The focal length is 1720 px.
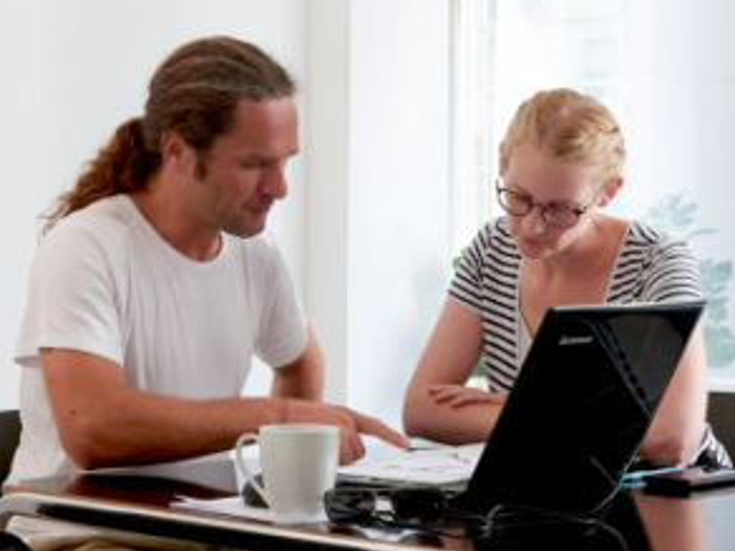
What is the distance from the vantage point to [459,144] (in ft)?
15.7

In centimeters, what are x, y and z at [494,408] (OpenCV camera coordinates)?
(19, 20, 260)

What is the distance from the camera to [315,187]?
449cm

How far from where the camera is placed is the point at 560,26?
15.1ft

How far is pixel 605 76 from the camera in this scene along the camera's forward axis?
451 cm

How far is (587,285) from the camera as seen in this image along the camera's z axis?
2898mm

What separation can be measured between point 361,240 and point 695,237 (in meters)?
0.85

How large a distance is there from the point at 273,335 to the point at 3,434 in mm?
488

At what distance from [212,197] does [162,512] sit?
80cm

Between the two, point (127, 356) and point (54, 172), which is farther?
point (54, 172)

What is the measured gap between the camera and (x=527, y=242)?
9.40ft

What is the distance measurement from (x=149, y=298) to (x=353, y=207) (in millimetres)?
1790

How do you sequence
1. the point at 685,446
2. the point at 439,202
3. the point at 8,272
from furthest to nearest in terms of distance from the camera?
the point at 439,202, the point at 8,272, the point at 685,446

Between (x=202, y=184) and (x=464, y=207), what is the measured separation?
2.13 m

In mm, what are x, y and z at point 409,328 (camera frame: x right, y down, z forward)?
(110, 141, 4566)

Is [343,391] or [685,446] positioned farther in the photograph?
[343,391]

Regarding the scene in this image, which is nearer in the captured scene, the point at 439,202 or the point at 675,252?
the point at 675,252

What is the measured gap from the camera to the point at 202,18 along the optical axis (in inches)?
167

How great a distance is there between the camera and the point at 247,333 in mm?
2842

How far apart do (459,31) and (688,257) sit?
211 cm

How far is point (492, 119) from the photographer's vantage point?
478 cm

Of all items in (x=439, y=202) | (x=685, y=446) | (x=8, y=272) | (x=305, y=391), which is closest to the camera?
(x=685, y=446)

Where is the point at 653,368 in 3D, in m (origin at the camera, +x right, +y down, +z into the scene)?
(0.34, 0.11, 2.05)
